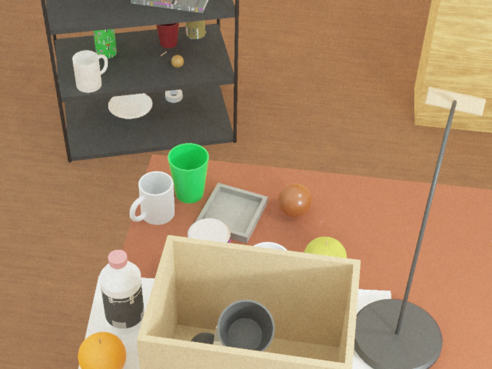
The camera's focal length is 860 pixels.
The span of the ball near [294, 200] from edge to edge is 0.06 metres.
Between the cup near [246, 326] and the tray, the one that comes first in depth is the cup.
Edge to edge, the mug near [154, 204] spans 0.07 metres.
